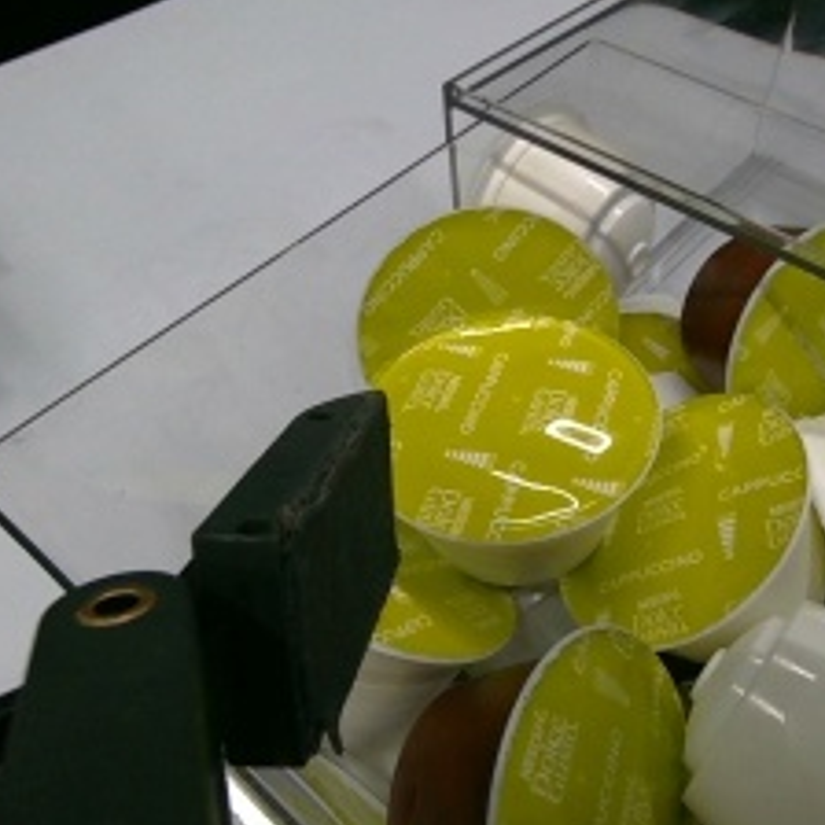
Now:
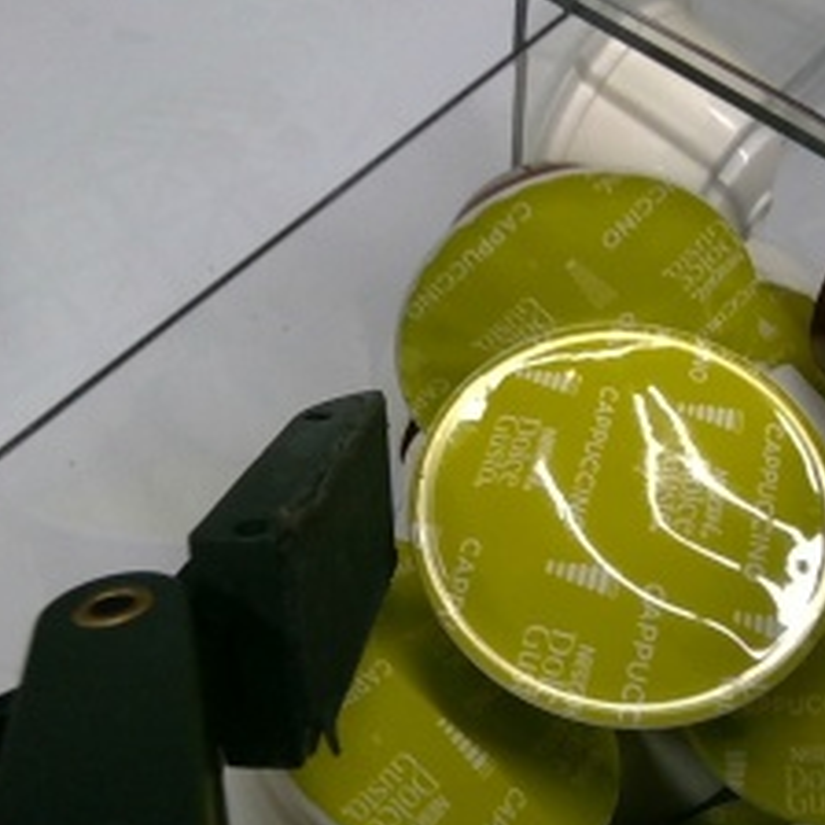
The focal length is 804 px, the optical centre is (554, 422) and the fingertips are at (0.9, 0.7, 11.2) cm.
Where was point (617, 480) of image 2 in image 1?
[500, 404]
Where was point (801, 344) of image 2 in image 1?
[685, 360]
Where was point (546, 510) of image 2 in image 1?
[449, 422]
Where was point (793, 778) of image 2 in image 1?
[638, 622]
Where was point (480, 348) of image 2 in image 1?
[415, 334]
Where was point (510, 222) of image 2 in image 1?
[429, 244]
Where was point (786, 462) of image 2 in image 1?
[621, 391]
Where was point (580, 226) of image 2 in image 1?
[478, 245]
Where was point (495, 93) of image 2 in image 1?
[431, 173]
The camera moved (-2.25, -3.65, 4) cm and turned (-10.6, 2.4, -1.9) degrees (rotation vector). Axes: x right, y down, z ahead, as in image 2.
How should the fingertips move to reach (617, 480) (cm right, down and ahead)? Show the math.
Match in image 1: (500, 404)
Lens distortion: small
Without the rotation = (500, 404) rotated by (10.6, -2.4, 1.9) degrees = (468, 250)
Parallax in y = 250 − 480 = -230 px
Pixels from centre = 250 − 422 = -172 px
Depth = (focal length × move down − pixels from centre × move ahead) / parallax = (804 × (-3.65) − (-172) × 4) / (-230) = (-2934.6 − (-688)) / (-230) = -2246.6 / (-230) = 9.8 cm
Right of the camera = (x − centre x) × depth / focal length = (617 − 554) × 9.8 / 804 = 0.8 cm
Down from the camera = (y − centre y) × depth / focal length = (480 − 422) × 9.8 / 804 = 0.7 cm
From the fingertips = (right, down, depth) − fingertips = (0.8, 0.7, 9.8) − (0.9, 0.7, 11.2) = (-0.1, 0.0, -1.4) cm
Would the fingertips close on that exact spot? yes
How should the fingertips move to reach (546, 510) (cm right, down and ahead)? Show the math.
Match in image 1: (449, 422)
Lens distortion: small
Without the rotation = (449, 422) rotated by (10.6, -2.4, 1.9) degrees = (415, 267)
Parallax in y = 267 − 510 = -243 px
Pixels from centre = 267 − 422 = -155 px
Depth = (focal length × move down − pixels from centre × move ahead) / parallax = (804 × (-3.65) − (-155) × 4) / (-243) = (-2934.6 − (-620)) / (-243) = -2314.6 / (-243) = 9.5 cm
Right of the camera = (x − centre x) × depth / focal length = (546 − 554) × 9.5 / 804 = -0.1 cm
Down from the camera = (y − centre y) × depth / focal length = (510 − 422) × 9.5 / 804 = 1.0 cm
From the fingertips = (right, down, depth) − fingertips = (-0.1, 1.0, 9.5) − (0.9, 0.7, 11.2) = (-1.0, 0.3, -1.7) cm
Would the fingertips close on that exact spot? yes
